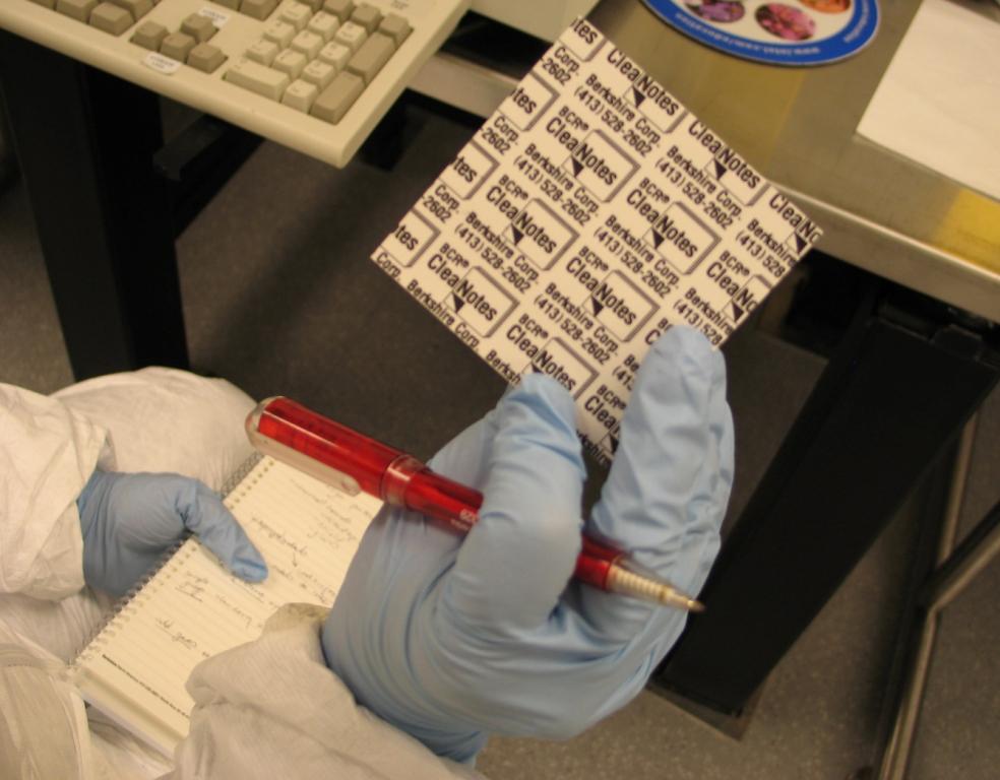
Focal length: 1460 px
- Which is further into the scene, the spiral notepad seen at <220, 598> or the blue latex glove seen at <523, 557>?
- the spiral notepad
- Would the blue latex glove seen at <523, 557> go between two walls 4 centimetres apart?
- No.
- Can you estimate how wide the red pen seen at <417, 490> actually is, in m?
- About 0.014 metres.
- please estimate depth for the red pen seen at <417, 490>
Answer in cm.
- About 44.4 centimetres.
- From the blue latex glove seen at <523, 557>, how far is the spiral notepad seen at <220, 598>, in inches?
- Best guess: 8.7 inches.
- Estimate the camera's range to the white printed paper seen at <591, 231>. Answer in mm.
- The depth is 464 millimetres.
